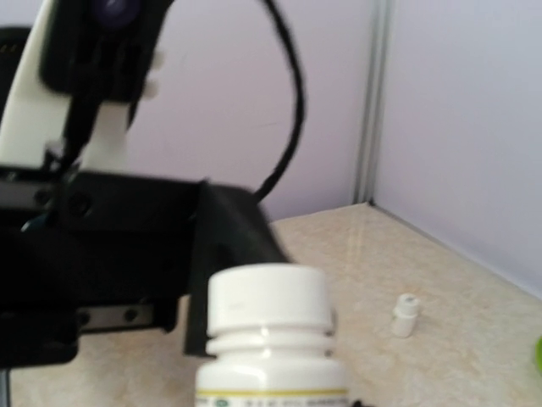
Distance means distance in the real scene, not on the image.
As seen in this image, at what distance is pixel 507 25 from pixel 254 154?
49.5cm

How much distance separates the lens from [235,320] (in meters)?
0.085

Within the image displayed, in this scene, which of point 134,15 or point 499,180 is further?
point 499,180

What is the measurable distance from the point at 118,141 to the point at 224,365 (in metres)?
0.109

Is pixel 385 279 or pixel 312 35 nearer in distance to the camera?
pixel 385 279

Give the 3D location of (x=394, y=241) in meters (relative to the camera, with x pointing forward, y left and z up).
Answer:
(0.764, -0.231, -0.068)

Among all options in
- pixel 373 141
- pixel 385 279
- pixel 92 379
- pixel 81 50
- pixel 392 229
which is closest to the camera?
pixel 81 50

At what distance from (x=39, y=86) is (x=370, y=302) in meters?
0.537

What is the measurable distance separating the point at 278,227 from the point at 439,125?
0.359m

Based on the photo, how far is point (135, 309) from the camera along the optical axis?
16.8cm

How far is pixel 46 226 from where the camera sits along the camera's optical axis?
0.138 m

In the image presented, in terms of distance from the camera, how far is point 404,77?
32.34 inches

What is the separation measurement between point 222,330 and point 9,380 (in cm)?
45.9

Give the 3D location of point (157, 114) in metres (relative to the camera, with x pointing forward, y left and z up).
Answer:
(0.687, 0.179, 0.146)

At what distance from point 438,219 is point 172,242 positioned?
741 millimetres

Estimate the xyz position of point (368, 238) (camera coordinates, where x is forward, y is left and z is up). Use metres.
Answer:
(0.772, -0.185, -0.063)

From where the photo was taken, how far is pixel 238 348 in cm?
8.2

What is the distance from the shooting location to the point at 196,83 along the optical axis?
2.303 ft

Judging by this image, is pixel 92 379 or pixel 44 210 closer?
pixel 44 210

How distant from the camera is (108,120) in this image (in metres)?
0.157

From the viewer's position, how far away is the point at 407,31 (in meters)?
0.790

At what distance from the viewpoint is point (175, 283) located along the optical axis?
0.166 m

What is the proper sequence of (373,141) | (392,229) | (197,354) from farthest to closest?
1. (373,141)
2. (392,229)
3. (197,354)
